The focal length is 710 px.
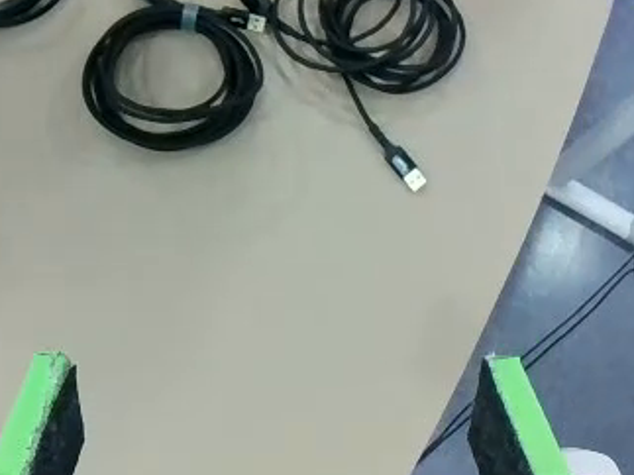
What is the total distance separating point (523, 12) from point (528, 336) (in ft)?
3.211

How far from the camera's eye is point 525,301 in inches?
56.39

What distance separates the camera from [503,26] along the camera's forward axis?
0.551 m

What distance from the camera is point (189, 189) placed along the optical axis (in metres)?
0.492

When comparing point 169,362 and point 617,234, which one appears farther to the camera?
point 617,234

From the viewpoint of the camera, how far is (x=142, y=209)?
19.12 inches

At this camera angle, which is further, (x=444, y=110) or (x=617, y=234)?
(x=617, y=234)

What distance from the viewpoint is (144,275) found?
47.5 cm

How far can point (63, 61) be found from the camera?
50.5 centimetres

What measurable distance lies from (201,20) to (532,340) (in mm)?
1118

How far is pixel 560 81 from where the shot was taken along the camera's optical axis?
0.546 m

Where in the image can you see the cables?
(110, 77)

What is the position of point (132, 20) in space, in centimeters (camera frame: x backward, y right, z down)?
(-49.9, -13.6, -16.1)

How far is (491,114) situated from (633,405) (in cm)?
112.3

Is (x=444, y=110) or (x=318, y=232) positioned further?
(x=444, y=110)

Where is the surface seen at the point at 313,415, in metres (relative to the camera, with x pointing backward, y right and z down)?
(-0.466, -0.002, 0.119)

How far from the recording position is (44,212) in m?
0.477

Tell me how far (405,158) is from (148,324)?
21.5 centimetres
